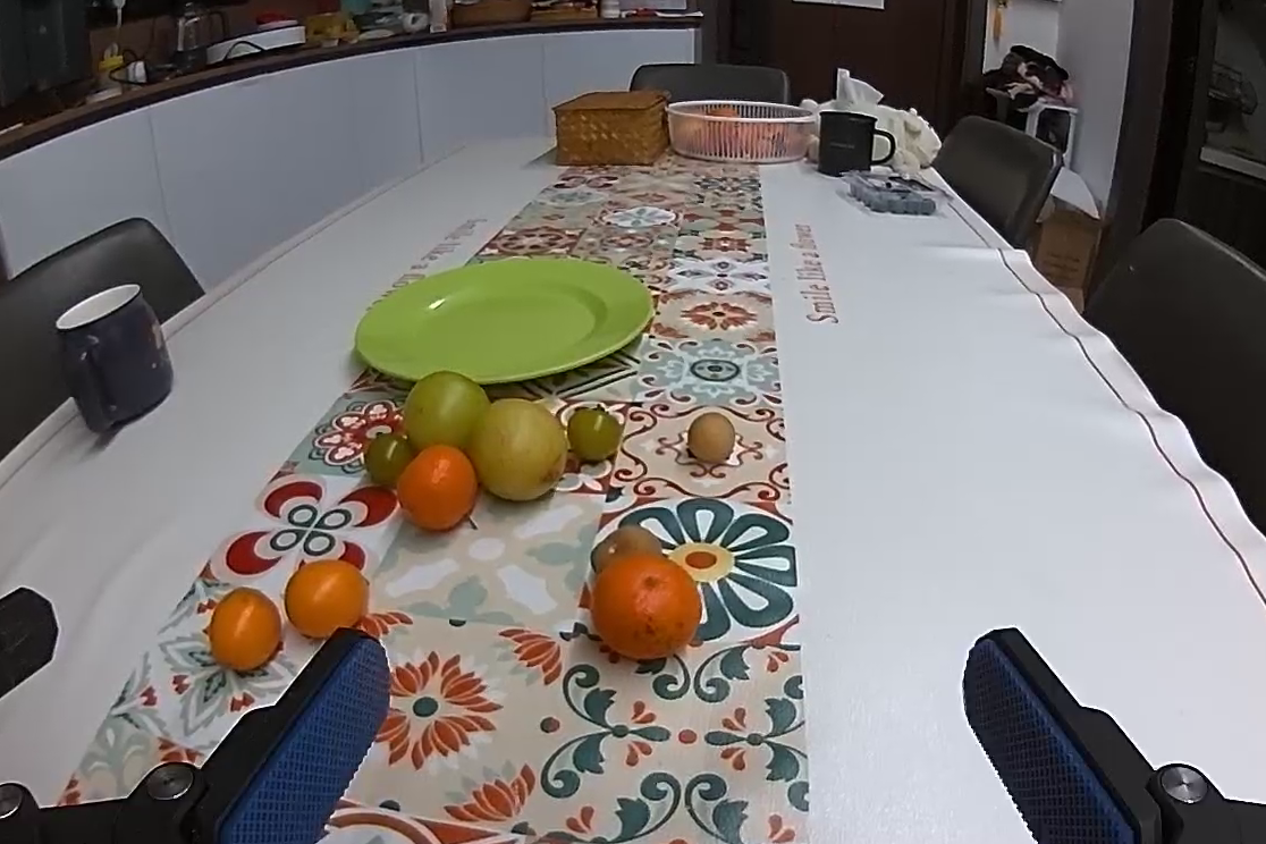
Operator: With y pointing up, when moving the mouse from the black mug at (115, 357) to the orange at (644, 598), is the vertical offset negative or positive?
Robot: negative
Operator: Suppose someone at the camera is told the orange at (644, 598) is leftward of the black mug at (115, 357). Were they told the truth?
Robot: no
Operator: Looking through the camera, which side of the black mug at (115, 357) does the orange at (644, 598) sit on, left or right?
Robot: right
Operator: Reading the photo row by row from the bottom, which of the black mug at (115, 357) or the orange at (644, 598) would you reach first?
Robot: the orange
